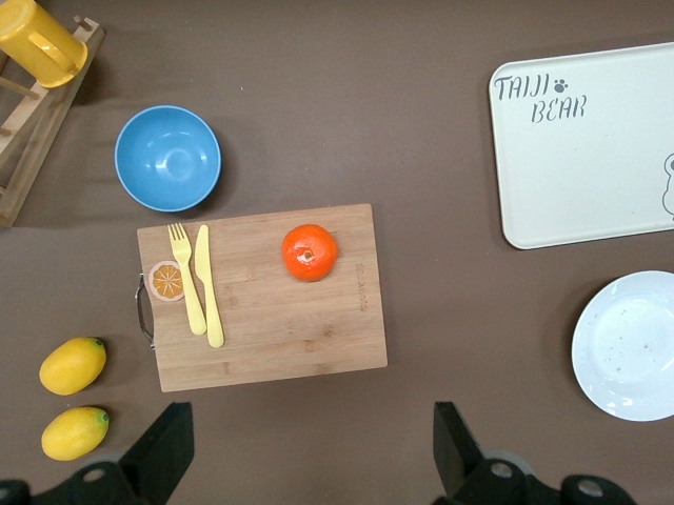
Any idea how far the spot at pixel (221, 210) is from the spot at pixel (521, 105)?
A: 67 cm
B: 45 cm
B
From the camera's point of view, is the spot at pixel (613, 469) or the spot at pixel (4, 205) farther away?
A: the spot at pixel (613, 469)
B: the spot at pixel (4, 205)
A
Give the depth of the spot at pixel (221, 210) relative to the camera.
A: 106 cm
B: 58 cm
B
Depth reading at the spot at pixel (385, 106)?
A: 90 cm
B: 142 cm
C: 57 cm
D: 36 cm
C
